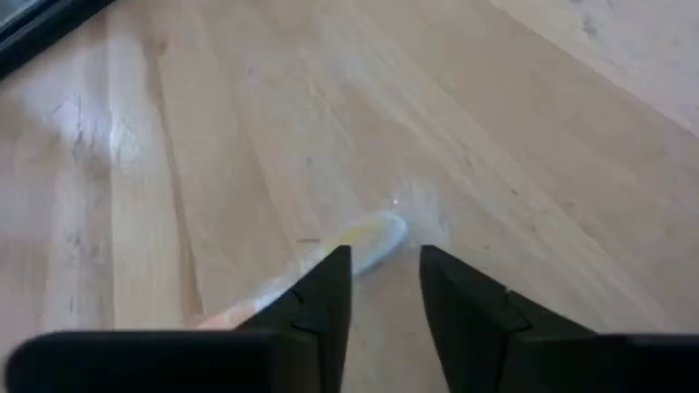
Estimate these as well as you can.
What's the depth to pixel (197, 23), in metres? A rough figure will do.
Around 0.28 metres.
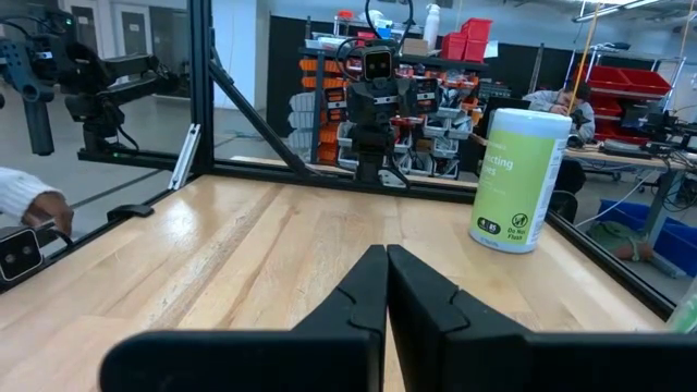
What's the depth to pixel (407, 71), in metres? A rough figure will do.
Around 2.27 metres.
